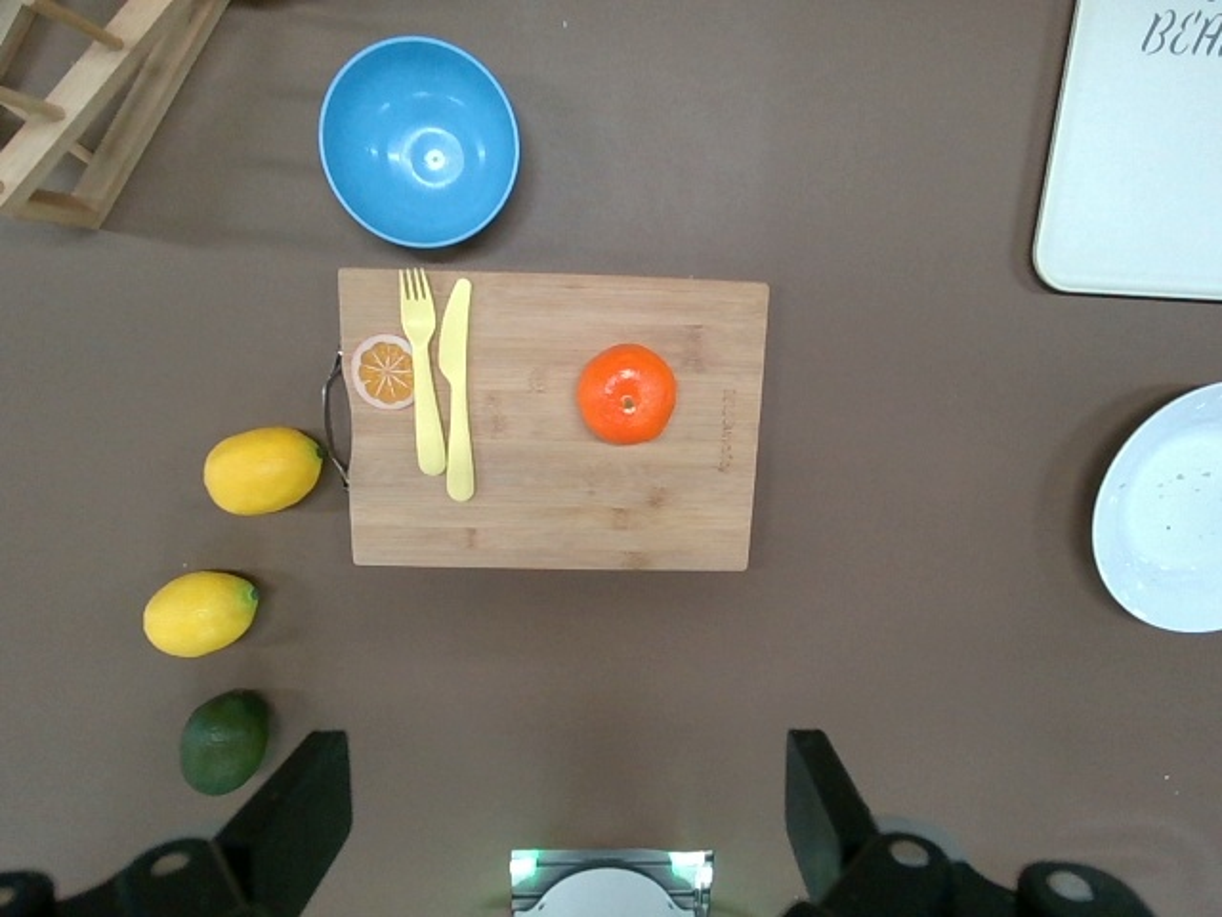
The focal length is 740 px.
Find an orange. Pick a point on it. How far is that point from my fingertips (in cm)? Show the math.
Where the fingertips would meet: at (570, 746), depth ≈ 16.4 cm
Orange: at (625, 386), depth ≈ 53.5 cm
Ahead = object depth - fingertip depth = 53.5 - 16.4 = 37.1 cm
Right of the fingertips ≈ 1.6 cm
Down from the fingertips ≈ -12.0 cm
Distance = √(ahead² + right² + down²) = √(37.1² + 1.6² + (-12.0)²) = 39.0 cm
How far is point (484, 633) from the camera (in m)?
0.640
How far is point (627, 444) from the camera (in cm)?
55.7
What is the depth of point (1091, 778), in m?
0.707
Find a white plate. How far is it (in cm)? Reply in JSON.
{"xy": [1156, 533], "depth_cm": 65.2}
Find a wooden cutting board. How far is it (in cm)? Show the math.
Position in the image: (566, 501)
Edges: (351, 416), (758, 423)
Size in pixels = √((758 - 351)² + (423 - 416)²) = 407 px
True size ≈ 32.3 cm
Distance = focal length · true size / size in pixels = 740 · 32.3 / 407 = 58.7 cm
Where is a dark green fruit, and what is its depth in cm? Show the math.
Position in the image: (222, 746)
Edges: (225, 694), (225, 791)
Size in pixels = 791 - 694 = 97 px
True size ≈ 7.7 cm
Distance = focal length · true size / size in pixels = 740 · 7.7 / 97 = 58.7 cm
